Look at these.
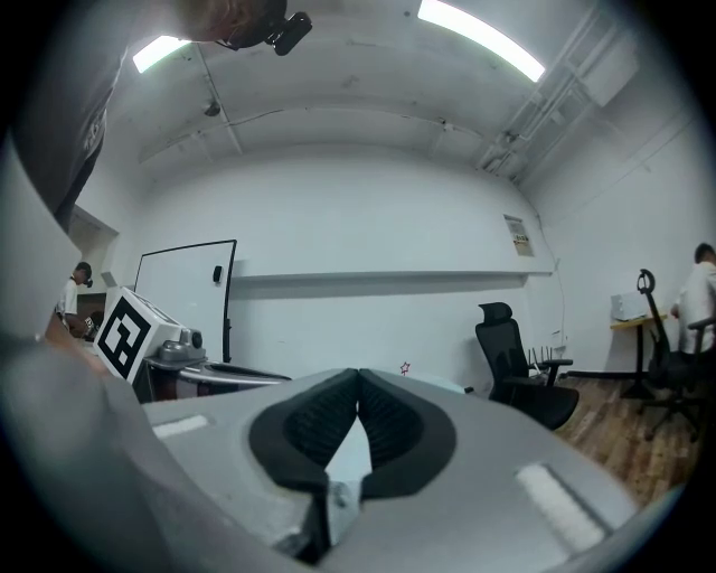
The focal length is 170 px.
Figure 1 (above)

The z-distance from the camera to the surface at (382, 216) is 141 cm.
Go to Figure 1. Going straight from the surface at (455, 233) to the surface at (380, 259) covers 83 cm.
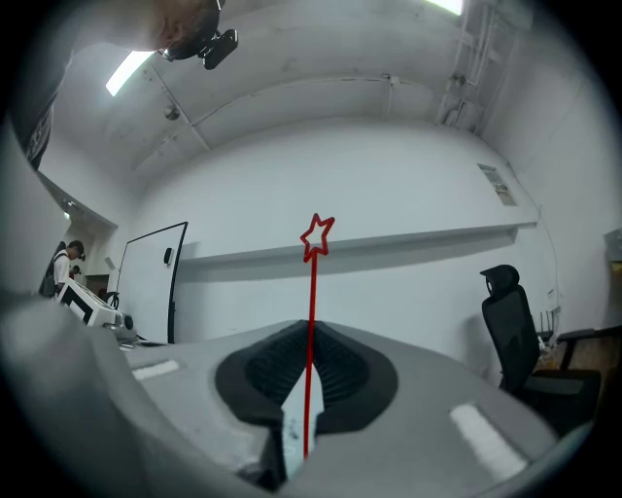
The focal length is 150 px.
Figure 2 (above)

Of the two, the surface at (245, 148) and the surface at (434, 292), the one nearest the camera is the surface at (434, 292).
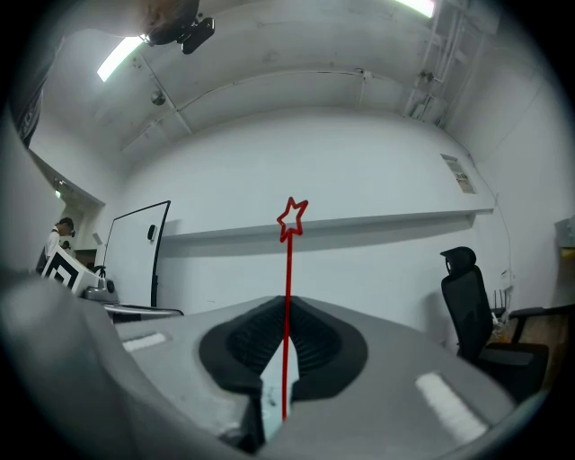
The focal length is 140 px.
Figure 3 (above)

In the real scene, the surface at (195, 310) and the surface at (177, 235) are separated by 62 cm, point to point.
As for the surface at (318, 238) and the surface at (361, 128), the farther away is the surface at (361, 128).
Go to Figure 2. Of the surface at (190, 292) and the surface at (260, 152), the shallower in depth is the surface at (190, 292).
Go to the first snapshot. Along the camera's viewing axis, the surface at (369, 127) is 147 cm out.
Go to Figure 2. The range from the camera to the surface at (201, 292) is 99 cm.
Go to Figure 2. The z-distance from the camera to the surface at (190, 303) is 97 cm.
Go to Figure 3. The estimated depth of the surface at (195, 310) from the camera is 84 cm.
